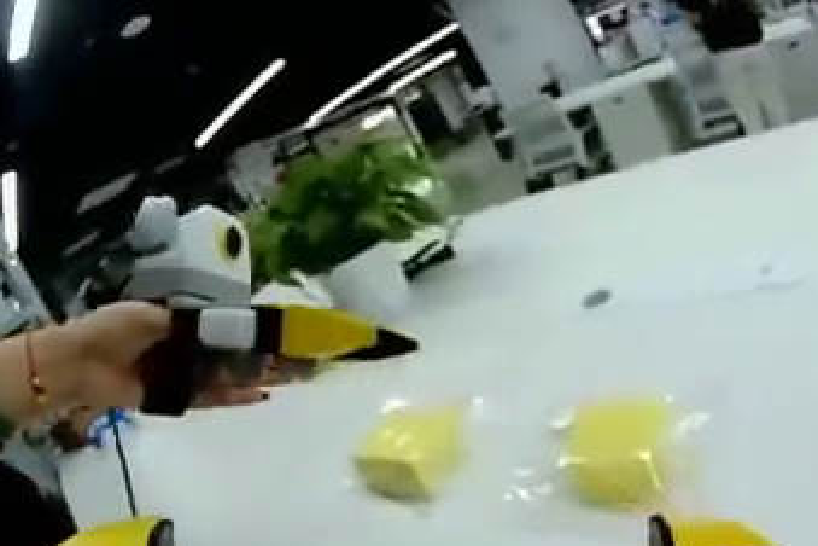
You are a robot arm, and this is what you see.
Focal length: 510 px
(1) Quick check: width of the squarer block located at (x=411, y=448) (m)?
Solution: roughly 0.102 m
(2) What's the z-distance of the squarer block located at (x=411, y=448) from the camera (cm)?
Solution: roughly 43.0 cm
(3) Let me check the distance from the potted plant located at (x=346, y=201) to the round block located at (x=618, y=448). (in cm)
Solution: roughly 64.4 cm
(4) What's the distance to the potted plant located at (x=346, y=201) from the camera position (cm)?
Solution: roughly 84.1 cm
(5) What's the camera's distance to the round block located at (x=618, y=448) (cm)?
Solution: roughly 30.7 cm
